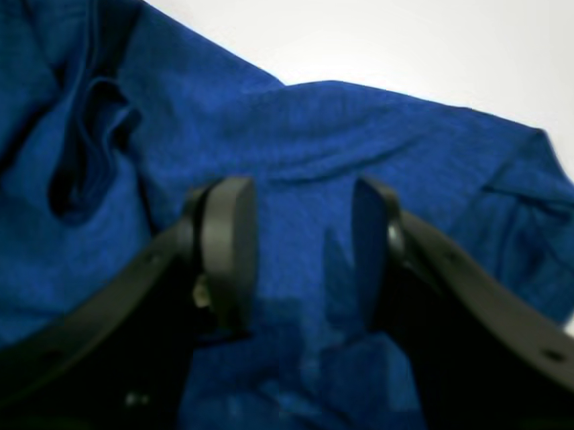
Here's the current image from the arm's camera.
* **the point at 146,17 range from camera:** 17.3 centimeters
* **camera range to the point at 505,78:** 16.2 centimeters
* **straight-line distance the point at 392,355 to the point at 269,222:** 8.1 centimeters
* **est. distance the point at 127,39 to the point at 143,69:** 1.5 centimeters
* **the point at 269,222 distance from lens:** 16.7 centimeters
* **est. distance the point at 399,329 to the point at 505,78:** 13.8 centimeters
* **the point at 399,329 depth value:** 9.1 centimeters
